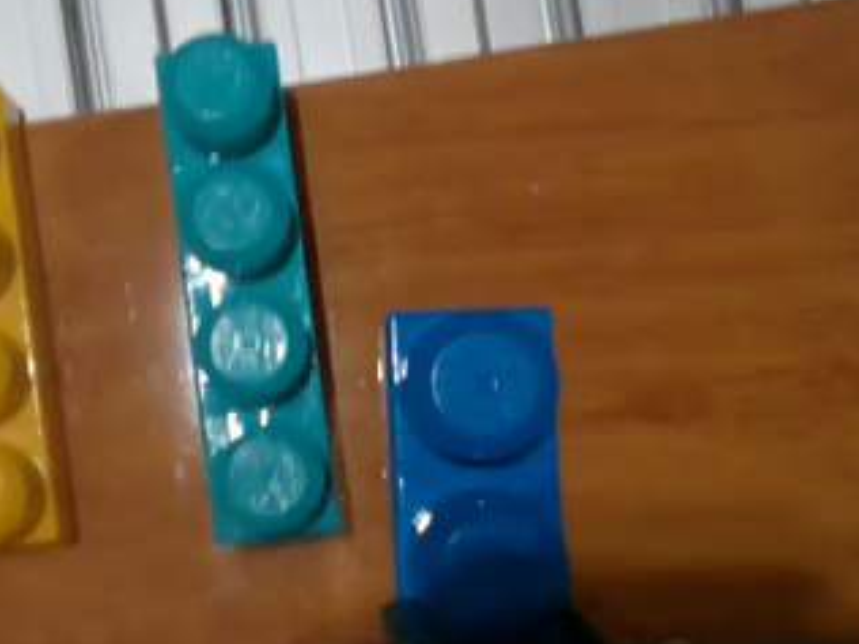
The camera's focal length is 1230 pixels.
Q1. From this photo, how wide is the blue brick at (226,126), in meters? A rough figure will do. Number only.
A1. 0.03

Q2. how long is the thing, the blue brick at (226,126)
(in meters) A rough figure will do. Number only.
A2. 0.12

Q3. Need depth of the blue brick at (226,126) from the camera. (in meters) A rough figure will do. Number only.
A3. 0.29

